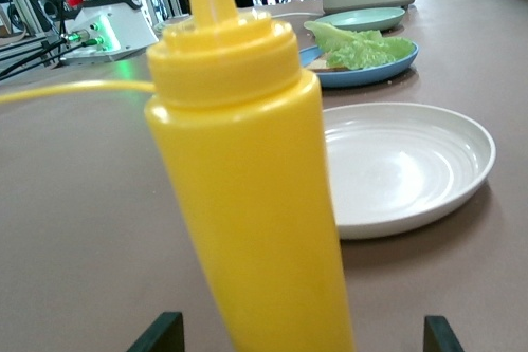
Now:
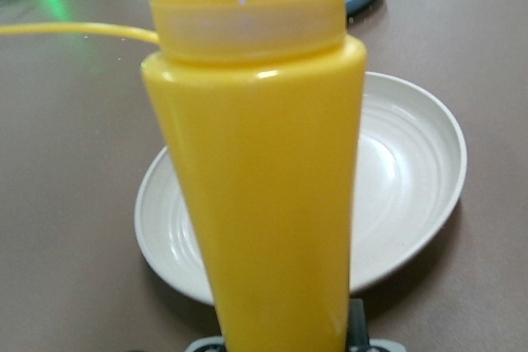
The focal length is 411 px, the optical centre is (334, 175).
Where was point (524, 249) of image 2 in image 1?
out of view
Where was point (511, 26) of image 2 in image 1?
[522, 88]
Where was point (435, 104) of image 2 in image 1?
[466, 121]
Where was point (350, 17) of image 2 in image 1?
[389, 80]
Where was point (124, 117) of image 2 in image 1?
hidden
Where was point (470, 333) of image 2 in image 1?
[503, 262]
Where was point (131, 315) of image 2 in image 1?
hidden
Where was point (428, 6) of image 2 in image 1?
[452, 75]
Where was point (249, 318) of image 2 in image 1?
moved
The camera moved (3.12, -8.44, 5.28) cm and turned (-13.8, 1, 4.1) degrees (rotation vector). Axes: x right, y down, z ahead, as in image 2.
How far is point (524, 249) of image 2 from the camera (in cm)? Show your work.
In image 1: out of view, so can't triangulate
Depth by eye ≈ 20.7 cm
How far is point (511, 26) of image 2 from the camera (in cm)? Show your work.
In image 1: (522, 88)
Lens distortion: small
Corrected for the turn = (522, 88) rotated by (13.8, -1, -4.1) degrees = (519, -37)
Shift in y = -37 − 26 = -63 px
Pixels from centre = -37 − 175 = -212 px
Depth = (focal length × move down − pixels from centre × move ahead) ÷ shift = (411 × (-8.44) − (-212) × 5.28) ÷ (-63) = (-3468.84 − (-1119.36)) ÷ (-63) = -2349.48 ÷ (-63) = 37.3 cm
